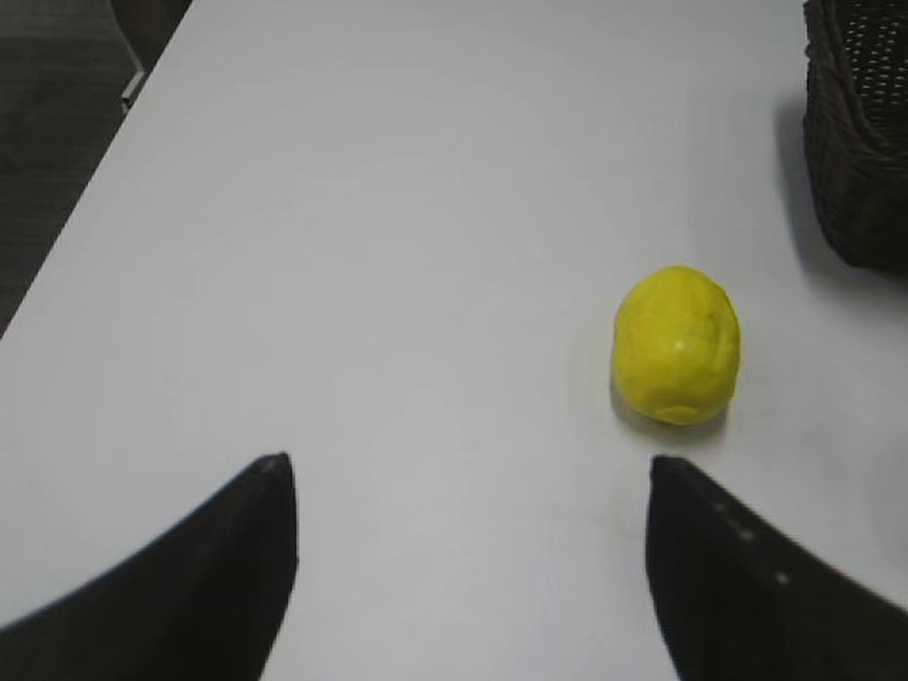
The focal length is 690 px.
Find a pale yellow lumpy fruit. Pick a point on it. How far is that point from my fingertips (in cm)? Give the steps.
Where the fingertips would meet: at (470, 508), depth ≈ 12.0 cm
Pale yellow lumpy fruit: at (677, 345), depth ≈ 34.6 cm
Ahead = object depth - fingertip depth = 34.6 - 12.0 = 22.6 cm
Right of the fingertips ≈ 10.6 cm
Down from the fingertips ≈ -2.0 cm
Straight-line distance = sqrt(ahead^2 + right^2 + down^2) = sqrt(22.6^2 + 10.6^2 + (-2.0)^2) = 25.0 cm
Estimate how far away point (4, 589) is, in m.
0.353
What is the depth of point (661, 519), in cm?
10.9
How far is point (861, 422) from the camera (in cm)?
37.7
